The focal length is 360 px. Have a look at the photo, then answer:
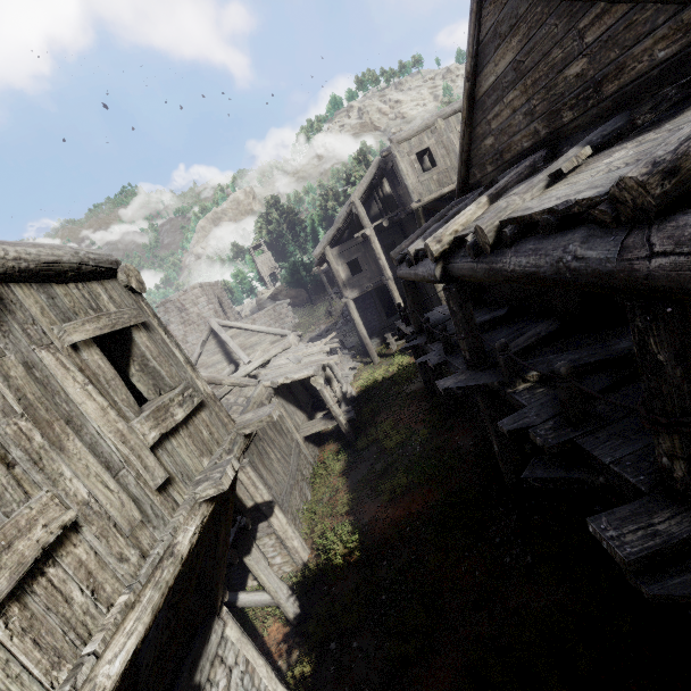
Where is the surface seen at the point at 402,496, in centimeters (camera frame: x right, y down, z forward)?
(167, 438, 1053)

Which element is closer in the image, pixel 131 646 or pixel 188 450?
pixel 131 646

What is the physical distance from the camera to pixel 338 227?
2149cm

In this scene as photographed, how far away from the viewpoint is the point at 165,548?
3104 mm

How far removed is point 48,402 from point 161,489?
1.30 m

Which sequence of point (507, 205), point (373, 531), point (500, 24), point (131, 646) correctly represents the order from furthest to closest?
1. point (373, 531)
2. point (500, 24)
3. point (507, 205)
4. point (131, 646)

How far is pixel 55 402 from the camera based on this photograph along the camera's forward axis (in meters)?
2.99

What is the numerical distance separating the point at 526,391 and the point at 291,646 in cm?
835

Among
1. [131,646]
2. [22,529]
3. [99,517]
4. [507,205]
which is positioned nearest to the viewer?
[22,529]

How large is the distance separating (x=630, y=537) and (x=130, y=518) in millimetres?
4178

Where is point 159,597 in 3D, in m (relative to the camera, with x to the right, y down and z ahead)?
(-1.46, 1.98, 2.84)

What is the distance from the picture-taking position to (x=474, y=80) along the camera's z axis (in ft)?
24.9

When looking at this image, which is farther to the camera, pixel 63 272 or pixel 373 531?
pixel 373 531

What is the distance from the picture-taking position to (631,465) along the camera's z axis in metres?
3.66

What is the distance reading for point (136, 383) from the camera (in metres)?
4.51

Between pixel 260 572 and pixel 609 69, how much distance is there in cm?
1126

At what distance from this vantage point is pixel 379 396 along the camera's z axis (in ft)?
60.4

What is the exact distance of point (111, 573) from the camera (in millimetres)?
2688

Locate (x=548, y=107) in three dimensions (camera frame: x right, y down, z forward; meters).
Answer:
(3.36, -3.94, 6.08)

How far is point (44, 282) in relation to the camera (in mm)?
3544

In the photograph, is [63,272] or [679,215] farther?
[63,272]

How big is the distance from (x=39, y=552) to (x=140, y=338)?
2.63 metres

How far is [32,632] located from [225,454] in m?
2.67
